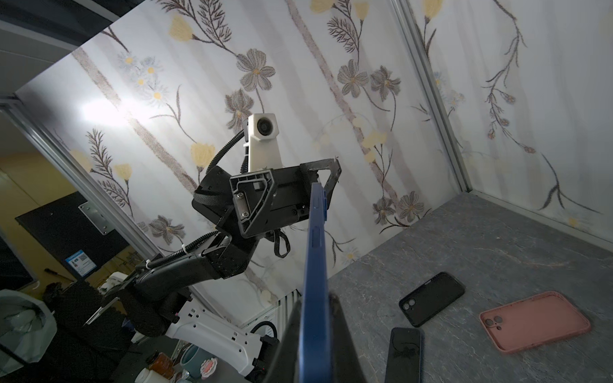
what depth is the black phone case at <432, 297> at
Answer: 56.1 centimeters
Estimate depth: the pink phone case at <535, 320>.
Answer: 41.6 centimeters
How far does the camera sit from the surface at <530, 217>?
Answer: 58.6 centimeters
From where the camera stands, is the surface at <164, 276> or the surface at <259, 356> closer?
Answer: the surface at <164, 276>
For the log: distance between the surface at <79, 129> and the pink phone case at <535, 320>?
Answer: 116.2 centimeters
